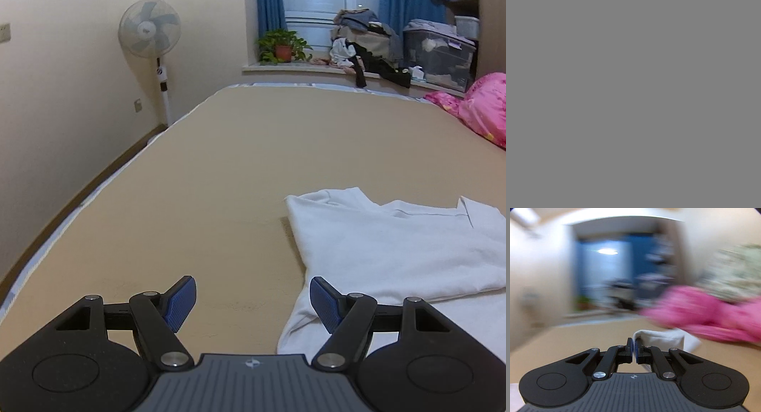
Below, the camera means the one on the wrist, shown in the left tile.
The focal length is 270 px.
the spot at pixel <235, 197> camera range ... 0.44m
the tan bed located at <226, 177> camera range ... 0.50m
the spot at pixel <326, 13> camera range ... 2.02m
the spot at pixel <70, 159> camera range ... 1.31m
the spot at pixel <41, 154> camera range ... 1.08m
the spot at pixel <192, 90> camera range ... 1.92m
